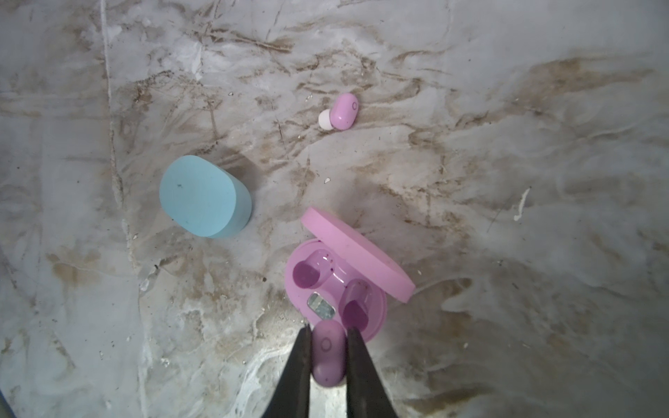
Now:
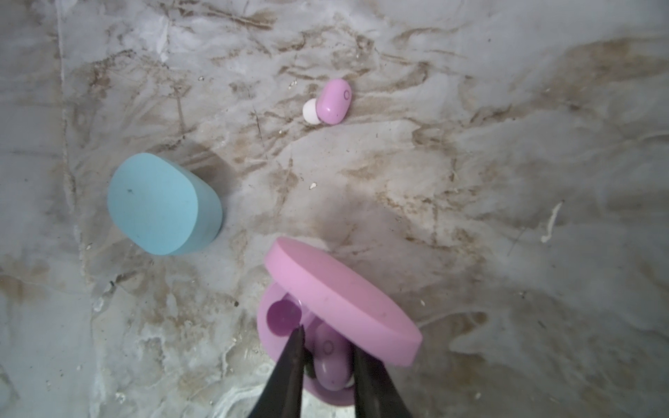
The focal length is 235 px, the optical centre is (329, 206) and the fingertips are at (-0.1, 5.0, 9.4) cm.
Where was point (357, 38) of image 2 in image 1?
[362, 59]
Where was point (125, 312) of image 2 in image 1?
[168, 291]
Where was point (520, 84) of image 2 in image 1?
[494, 95]
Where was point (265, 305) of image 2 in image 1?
[292, 264]
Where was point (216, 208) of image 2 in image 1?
[248, 200]
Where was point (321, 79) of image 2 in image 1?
[333, 93]
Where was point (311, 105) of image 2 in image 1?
[325, 114]
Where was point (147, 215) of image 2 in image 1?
[194, 205]
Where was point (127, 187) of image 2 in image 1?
[176, 183]
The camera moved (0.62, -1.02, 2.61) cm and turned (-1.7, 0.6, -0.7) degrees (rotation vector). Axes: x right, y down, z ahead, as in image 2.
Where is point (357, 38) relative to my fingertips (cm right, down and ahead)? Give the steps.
Same point in image 1: (362, 59)
Lens distortion: small
Corrected for the turn = (362, 59) rotated by (1.7, -0.6, 0.7) degrees = (362, 50)
Shift in y = 50 - 38 = 12 px
Pixels from centre = 50 - 206 = -156 px
Depth = (focal length · move down - pixels from centre · move ahead) / shift = (235 · (-1.02) - (-156) · 2.61) / 12 = (-239.7 - (-407.16)) / 12 = 167.46 / 12 = 14.0 cm
Right of the camera ≈ 1.7 cm
Down from the camera ≈ -9.4 cm
From the fingertips = (right, down, depth) - fingertips = (1.7, -9.4, 14.0) - (-0.1, 5.0, 9.4) = (1.8, -14.4, 4.6) cm
Between the fingers? no
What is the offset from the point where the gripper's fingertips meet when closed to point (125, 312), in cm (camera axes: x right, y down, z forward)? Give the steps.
Same point in image 1: (168, 291)
Lens distortion: small
Corrected for the turn = (168, 291) rotated by (1.7, -0.6, 0.7) degrees = (165, 282)
Shift in x = 165 - 125 = 40 px
Pixels from centre = 165 - 329 = -164 px
Depth = (focal length · move right - pixels from centre · move ahead) / shift = (235 · 0.62 - (-164) · 2.61) / 40 = (145.7 - (-428.04)) / 40 = 573.74 / 40 = 14.3 cm
Right of the camera ≈ -12.4 cm
Down from the camera ≈ 6.1 cm
From the fingertips = (right, down, depth) - fingertips = (-12.4, 6.1, 14.3) - (-0.1, 5.0, 9.4) = (-12.3, 1.1, 4.9) cm
Between the fingers? no
